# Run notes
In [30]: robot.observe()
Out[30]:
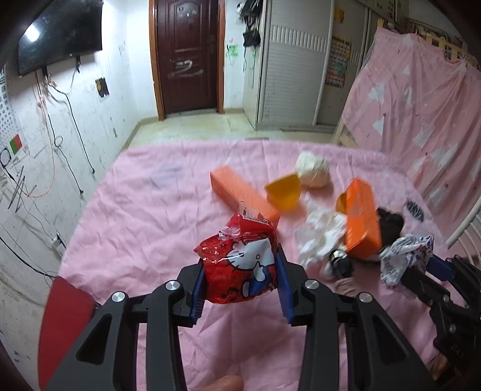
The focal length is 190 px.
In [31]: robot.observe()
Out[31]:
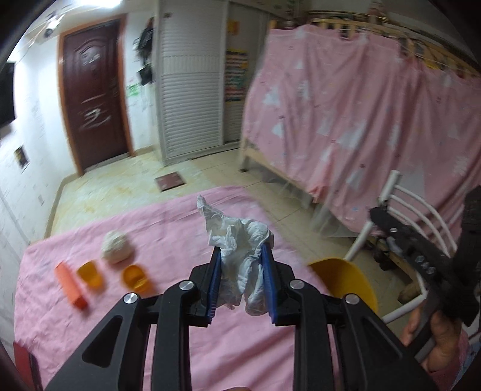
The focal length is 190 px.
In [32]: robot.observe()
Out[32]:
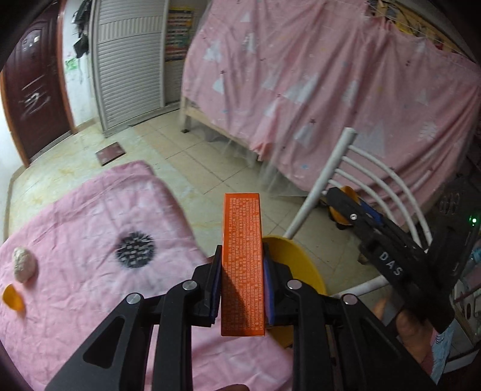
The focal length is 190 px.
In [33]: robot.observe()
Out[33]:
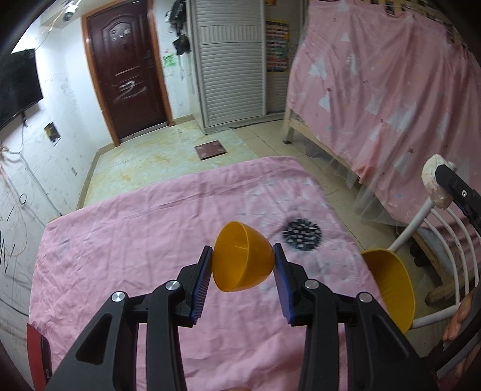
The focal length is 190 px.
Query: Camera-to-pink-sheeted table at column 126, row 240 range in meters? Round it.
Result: 0.23 meters
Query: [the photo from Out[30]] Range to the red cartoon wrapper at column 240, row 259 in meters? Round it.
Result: 0.10 meters
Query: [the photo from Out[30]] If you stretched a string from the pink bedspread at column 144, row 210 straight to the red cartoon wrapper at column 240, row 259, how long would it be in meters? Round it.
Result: 0.15 meters
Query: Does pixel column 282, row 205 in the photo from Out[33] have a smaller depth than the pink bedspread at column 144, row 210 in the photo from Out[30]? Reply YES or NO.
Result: NO
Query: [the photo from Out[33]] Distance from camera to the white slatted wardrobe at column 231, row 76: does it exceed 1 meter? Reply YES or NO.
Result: YES
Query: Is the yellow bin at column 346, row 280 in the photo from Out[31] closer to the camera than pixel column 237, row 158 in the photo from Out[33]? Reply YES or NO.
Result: YES
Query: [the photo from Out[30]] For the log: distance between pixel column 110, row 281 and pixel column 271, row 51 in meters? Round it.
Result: 2.01 meters
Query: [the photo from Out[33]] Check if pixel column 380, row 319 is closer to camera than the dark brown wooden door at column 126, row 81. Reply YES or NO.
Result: YES
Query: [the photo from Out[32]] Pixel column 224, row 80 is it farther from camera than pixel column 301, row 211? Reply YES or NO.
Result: YES
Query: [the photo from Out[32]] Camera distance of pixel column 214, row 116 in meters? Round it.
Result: 1.30 meters
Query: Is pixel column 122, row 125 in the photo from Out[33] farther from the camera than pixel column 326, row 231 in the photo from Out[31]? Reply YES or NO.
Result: YES
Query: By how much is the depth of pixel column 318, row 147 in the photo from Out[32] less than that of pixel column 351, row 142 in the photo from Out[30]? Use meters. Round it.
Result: 0.42 meters
